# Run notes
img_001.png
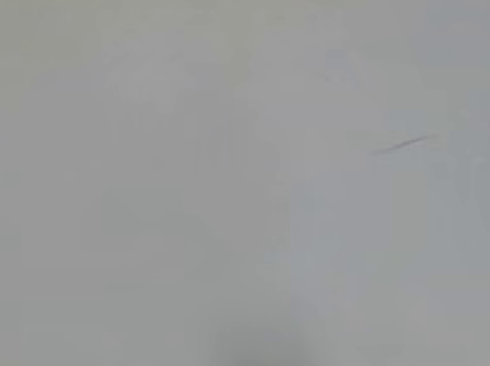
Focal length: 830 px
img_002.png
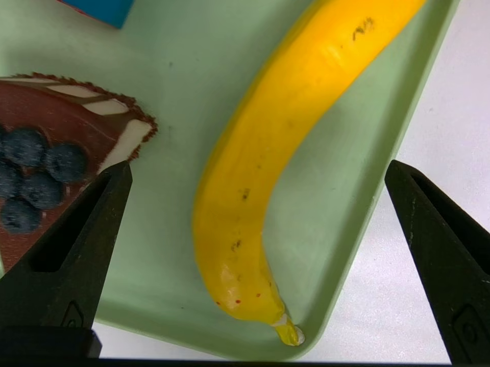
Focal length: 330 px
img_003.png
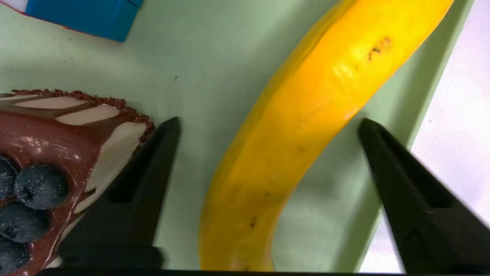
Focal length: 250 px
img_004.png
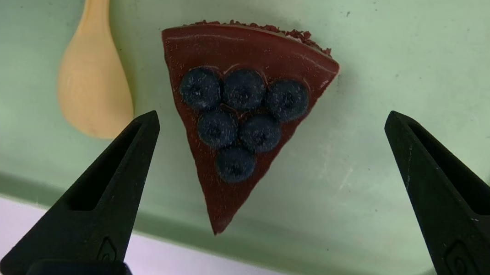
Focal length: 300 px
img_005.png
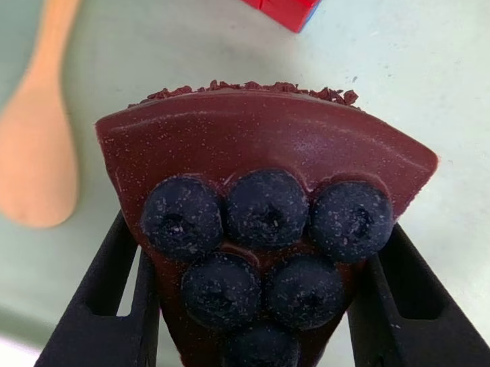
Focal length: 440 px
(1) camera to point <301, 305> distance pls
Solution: 9.8 centimeters
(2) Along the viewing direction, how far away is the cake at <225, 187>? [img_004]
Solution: 12.2 centimeters
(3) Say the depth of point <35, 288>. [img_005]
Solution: 18.0 centimeters
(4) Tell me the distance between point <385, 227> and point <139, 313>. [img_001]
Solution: 7.9 centimeters
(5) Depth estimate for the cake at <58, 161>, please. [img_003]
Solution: 8.0 centimeters
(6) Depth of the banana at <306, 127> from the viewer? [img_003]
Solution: 8.7 centimeters
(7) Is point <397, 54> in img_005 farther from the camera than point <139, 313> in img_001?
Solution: no
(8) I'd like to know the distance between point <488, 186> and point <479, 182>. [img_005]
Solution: 0.4 centimeters
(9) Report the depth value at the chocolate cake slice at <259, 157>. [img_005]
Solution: 9.4 centimeters
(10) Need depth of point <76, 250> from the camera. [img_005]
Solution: 18.1 centimeters
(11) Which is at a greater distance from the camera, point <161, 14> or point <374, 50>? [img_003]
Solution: point <161, 14>
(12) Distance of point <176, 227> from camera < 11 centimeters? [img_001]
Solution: no
